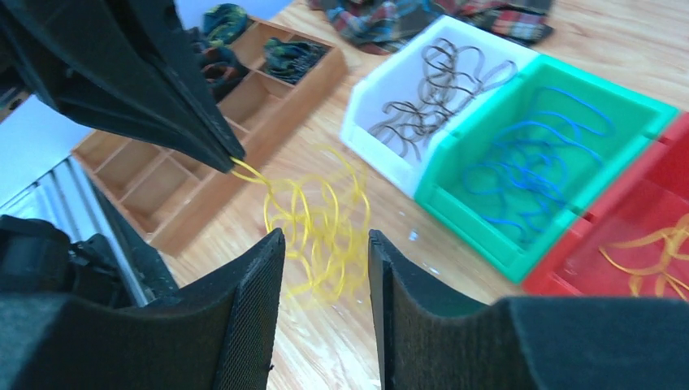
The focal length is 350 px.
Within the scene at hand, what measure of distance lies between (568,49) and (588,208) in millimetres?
275

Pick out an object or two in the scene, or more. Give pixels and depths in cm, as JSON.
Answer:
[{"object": "red bin", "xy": [585, 260], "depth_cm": 30.4}]

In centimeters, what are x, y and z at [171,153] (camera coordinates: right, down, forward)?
(-22.2, -5.2, 45.4)

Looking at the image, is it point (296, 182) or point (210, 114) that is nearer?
point (210, 114)

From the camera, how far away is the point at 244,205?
43.9 centimetres

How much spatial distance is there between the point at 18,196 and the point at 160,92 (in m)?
0.632

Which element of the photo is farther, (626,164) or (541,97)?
(541,97)

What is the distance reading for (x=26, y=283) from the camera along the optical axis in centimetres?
30.2

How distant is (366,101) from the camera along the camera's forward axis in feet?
1.266

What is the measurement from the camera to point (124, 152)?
0.490m

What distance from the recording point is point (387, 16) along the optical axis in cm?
50.2

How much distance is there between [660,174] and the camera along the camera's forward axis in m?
0.308

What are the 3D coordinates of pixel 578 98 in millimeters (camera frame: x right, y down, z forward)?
(220, -88, 321)

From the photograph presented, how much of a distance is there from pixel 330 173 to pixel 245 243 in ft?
0.427

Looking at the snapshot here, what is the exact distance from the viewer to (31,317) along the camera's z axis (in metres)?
0.032

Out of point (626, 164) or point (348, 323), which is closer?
point (626, 164)

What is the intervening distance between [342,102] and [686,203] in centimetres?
37.6

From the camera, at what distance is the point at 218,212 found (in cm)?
44.3
